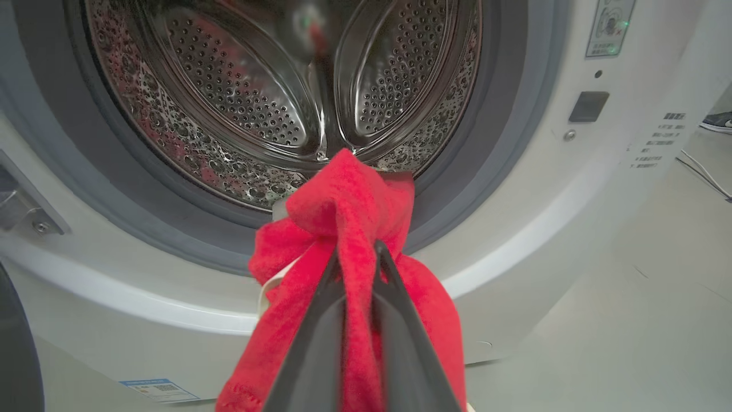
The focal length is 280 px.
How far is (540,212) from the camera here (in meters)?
0.22

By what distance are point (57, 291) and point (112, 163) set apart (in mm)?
116

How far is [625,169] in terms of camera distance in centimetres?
18.5

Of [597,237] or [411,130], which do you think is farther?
[411,130]

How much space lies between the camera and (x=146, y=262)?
0.22 meters

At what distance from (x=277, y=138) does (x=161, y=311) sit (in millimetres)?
382

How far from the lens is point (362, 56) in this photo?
0.47 m

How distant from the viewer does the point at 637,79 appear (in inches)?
5.98

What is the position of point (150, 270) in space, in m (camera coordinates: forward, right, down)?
(0.227, -0.181, 0.043)

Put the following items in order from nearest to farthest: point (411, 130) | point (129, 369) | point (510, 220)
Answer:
point (510, 220) < point (129, 369) < point (411, 130)

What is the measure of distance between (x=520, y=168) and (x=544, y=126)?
31 mm

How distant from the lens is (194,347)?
0.971 ft

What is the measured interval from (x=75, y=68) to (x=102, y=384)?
1.418 ft

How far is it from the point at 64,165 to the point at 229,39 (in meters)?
0.36

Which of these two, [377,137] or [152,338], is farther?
[377,137]

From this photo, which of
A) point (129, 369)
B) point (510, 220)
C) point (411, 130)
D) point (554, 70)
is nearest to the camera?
point (554, 70)

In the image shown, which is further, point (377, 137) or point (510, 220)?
point (377, 137)

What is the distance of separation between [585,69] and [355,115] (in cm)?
43.0

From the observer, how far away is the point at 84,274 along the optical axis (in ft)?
0.70

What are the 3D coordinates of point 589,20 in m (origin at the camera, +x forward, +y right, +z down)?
(0.132, 0.112, -0.100)

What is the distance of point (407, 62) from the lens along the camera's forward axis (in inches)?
19.08

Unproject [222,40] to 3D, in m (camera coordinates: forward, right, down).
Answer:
(0.424, -0.225, -0.280)

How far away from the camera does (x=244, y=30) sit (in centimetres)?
41.6
